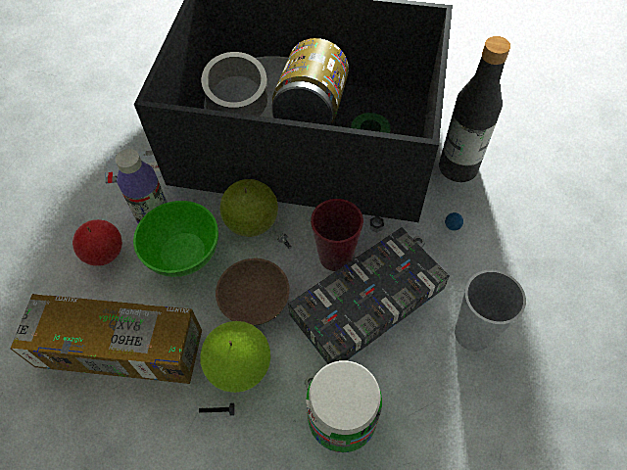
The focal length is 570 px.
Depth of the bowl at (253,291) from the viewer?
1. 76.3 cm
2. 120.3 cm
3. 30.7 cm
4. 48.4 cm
1.
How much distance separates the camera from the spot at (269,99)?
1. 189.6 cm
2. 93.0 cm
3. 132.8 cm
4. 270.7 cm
2.
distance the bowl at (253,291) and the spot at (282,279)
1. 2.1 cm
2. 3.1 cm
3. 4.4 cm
3.
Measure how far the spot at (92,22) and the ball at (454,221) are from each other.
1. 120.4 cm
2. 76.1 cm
2.
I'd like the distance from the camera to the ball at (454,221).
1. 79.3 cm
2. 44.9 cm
1.
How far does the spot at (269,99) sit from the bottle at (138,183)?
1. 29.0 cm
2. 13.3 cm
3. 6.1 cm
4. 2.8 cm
1.
